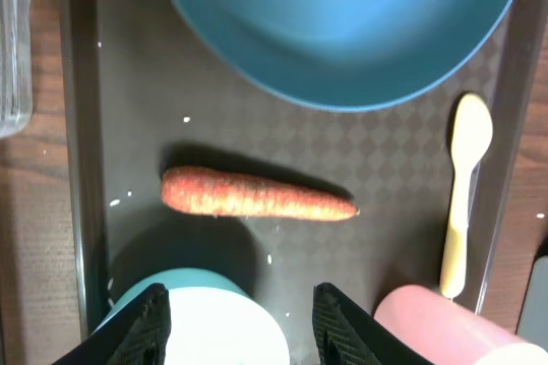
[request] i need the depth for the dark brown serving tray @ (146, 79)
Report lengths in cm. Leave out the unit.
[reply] 18.7
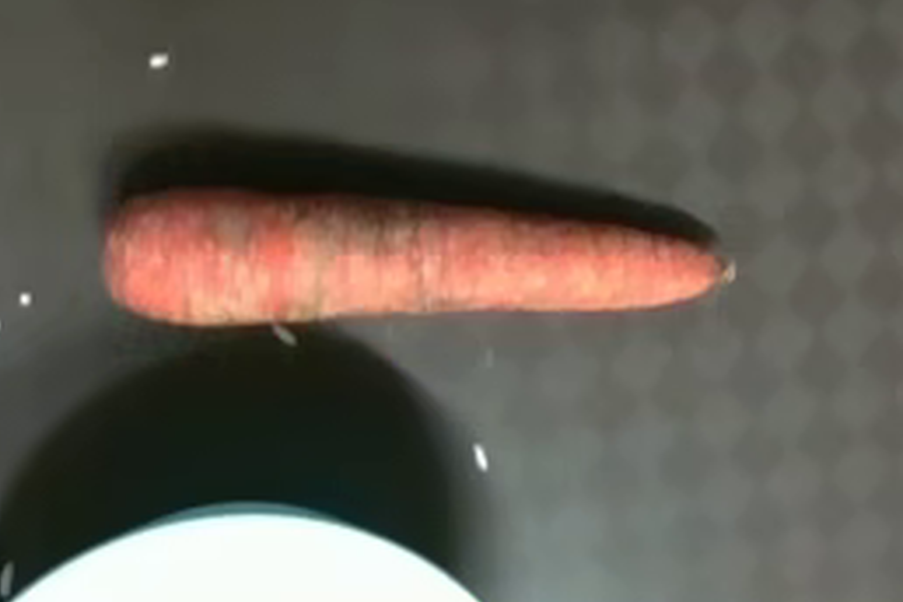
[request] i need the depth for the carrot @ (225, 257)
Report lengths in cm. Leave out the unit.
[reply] 22.1
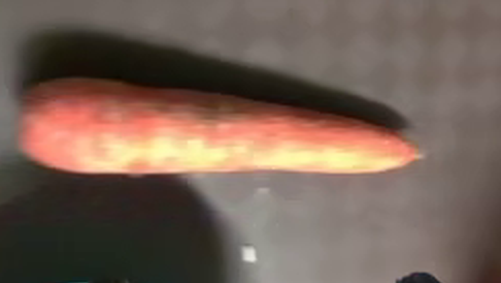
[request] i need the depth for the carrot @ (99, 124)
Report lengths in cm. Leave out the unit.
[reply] 18.4
